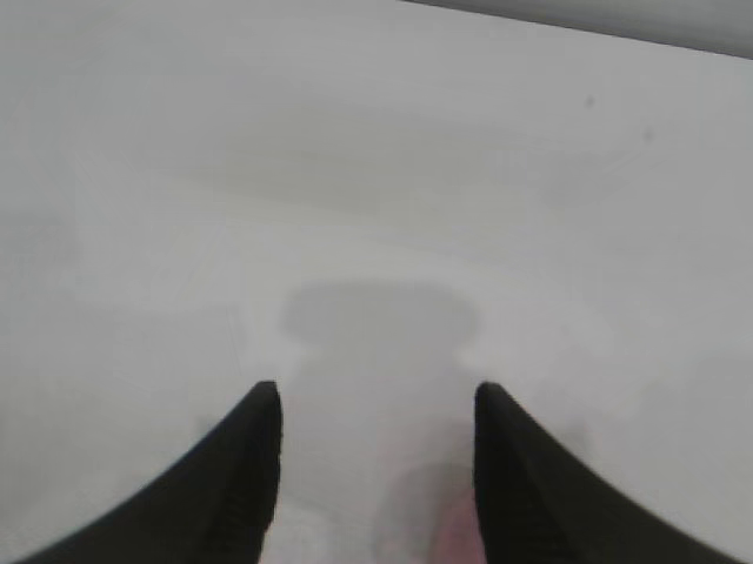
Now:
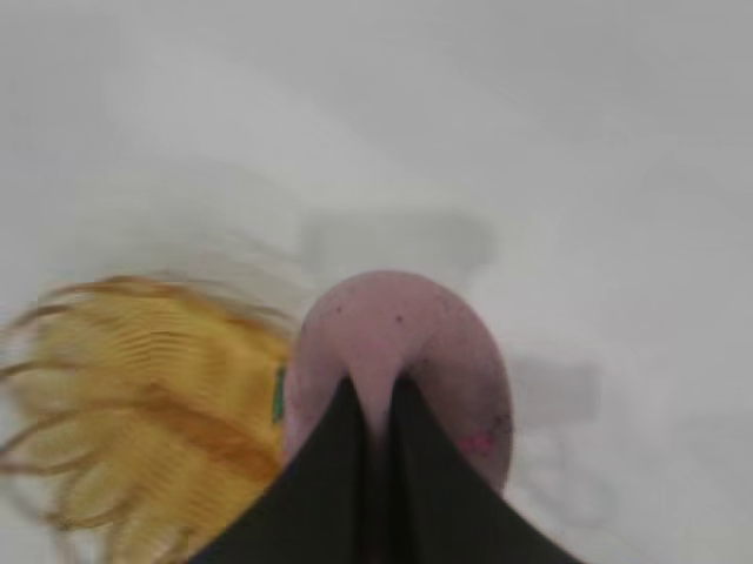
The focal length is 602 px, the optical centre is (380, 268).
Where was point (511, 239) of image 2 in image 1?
[229, 398]
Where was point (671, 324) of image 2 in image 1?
[406, 424]
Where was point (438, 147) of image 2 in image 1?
[129, 335]
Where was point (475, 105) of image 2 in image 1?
[153, 282]
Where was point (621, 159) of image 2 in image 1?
[305, 283]
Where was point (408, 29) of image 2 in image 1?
[68, 234]
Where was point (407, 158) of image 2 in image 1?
[102, 357]
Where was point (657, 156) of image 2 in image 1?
[337, 269]
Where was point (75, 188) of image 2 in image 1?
out of view
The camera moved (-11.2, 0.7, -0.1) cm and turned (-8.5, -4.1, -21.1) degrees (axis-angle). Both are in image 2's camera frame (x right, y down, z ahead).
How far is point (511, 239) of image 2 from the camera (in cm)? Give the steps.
Match in image 1: (229, 398)
Lens distortion: small
Without the rotation = (229, 398) rotated by (8.5, 4.1, 21.1) degrees = (256, 254)
Parallax in x = 256 - 511 = -255 px
Pixels from centre = 256 - 380 = -124 px
Depth = (focal length * move right - pixels from centre * move ahead) / parallax = (602 * (-11.2) - (-124) * (-0.1)) / (-255) = (-6742.4 - 12.4) / (-255) = -6754.8 / (-255) = 26.5 cm
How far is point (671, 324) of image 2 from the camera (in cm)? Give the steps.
Match in image 1: (406, 424)
Lens distortion: small
Without the rotation = (406, 424) rotated by (8.5, 4.1, 21.1) degrees = (407, 340)
Parallax in x = 407 - 671 = -264 px
Pixels from centre = 407 - 380 = 27 px
Depth = (focal length * move right - pixels from centre * move ahead) / parallax = (602 * (-11.2) - 27 * (-0.1)) / (-264) = (-6742.4 - (-2.7)) / (-264) = -6739.7 / (-264) = 25.5 cm
